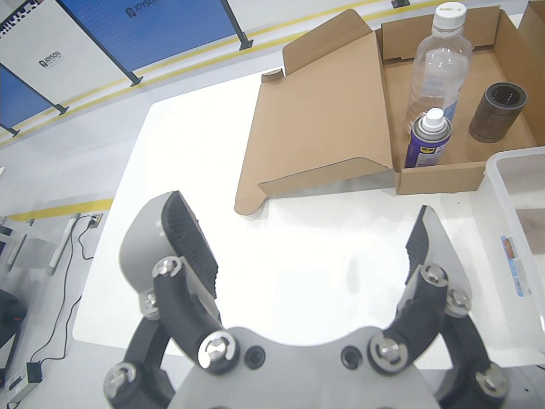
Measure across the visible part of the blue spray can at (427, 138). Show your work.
True size ≈ 4.0 cm
Endpoints: (410, 135), (446, 142)
Size in pixels = √((446 - 410)² + (142 - 135)²) = 37 px
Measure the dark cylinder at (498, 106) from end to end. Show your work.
True size ≈ 8.3 cm
Endpoints: (477, 139), (513, 84)
Size in pixels = √((513 - 477)² + (139 - 84)²) = 66 px
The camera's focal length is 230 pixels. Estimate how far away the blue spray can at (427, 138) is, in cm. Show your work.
Depth = focal length × true size / size in pixels = 230 × 4.0 / 37 = 24.9 cm
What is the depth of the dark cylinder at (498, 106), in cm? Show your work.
Depth = focal length × true size / size in pixels = 230 × 8.3 / 66 = 28.9 cm
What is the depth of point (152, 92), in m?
2.43
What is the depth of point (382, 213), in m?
0.34
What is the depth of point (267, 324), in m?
0.31
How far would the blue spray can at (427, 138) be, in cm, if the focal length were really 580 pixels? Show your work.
Depth = focal length × true size / size in pixels = 580 × 4.0 / 37 = 62.7 cm
